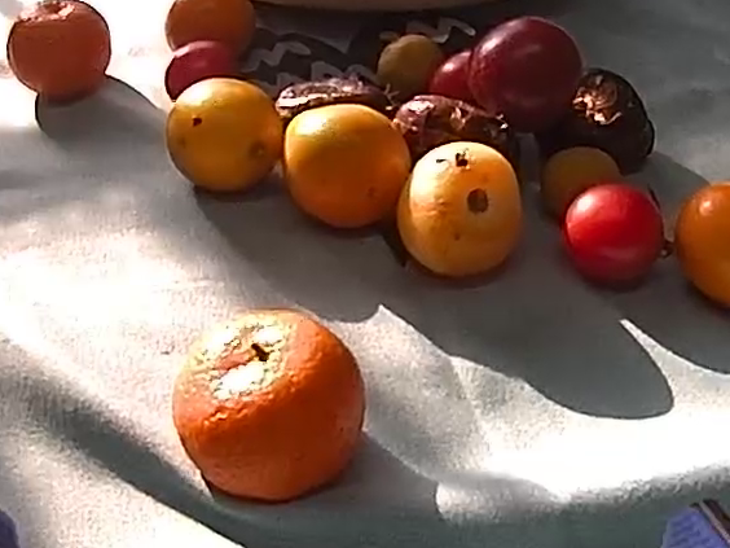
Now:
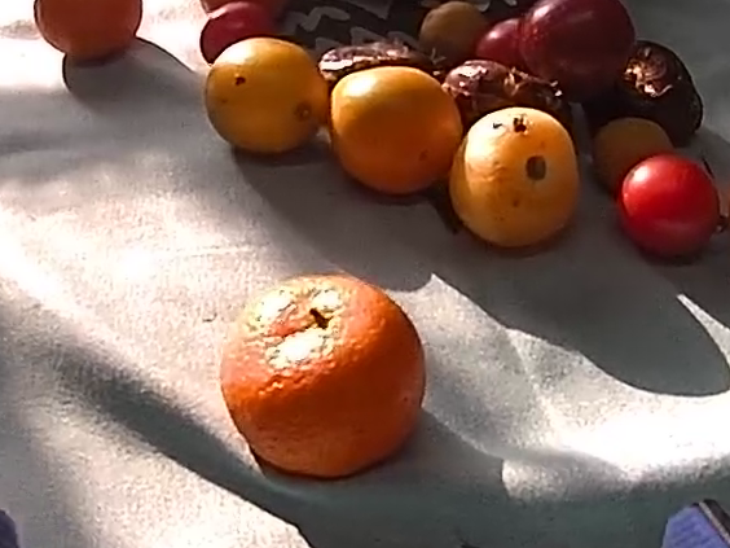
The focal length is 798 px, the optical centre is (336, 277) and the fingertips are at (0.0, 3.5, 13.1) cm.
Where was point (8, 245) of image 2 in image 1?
out of view
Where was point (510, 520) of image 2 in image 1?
[444, 541]
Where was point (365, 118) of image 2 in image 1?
[316, 156]
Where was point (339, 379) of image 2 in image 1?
[277, 410]
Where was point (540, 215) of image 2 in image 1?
[482, 247]
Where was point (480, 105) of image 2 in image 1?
[427, 140]
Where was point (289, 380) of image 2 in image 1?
[231, 410]
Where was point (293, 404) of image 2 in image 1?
[235, 433]
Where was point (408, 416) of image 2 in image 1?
[346, 443]
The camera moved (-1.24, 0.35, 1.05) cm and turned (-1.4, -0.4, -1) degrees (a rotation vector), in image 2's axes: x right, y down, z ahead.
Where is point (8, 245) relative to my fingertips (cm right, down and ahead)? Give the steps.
Same point in image 1: out of view, so can't triangulate
Depth by eye ≈ 22.7 cm
Right of the camera ≈ -10.0 cm
Down from the camera ≈ -1.0 cm
Offset = (right, down, depth) - fingertips = (-10.0, -1.0, 22.7) - (0.0, 3.5, 13.1) = (-10.0, -4.5, 9.6) cm
Between the fingers? no
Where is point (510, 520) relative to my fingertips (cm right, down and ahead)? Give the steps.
Same point in image 1: (444, 541)
Lens distortion: significant, but it mostly cancels in the depth
With the camera's turn undone = (444, 541) rotated by (1.4, 0.4, 1) degrees = (444, 522)
Shift in x = 444 - 510 = -66 px
Pixels from centre = 444 - 336 = 108 px
Depth = (focal length * move right - pixels from centre * move ahead) / shift = (798 * (-1.24) - 108 * 1.05) / (-66) = (-989.52 - 113.4) / (-66) = -1102.92 / (-66) = 16.7 cm
Right of the camera ≈ 3.8 cm
Down from the camera ≈ 5.3 cm
Offset = (right, down, depth) - fingertips = (3.8, 5.3, 16.7) - (0.0, 3.5, 13.1) = (3.8, 1.8, 3.6) cm
Between the fingers? no
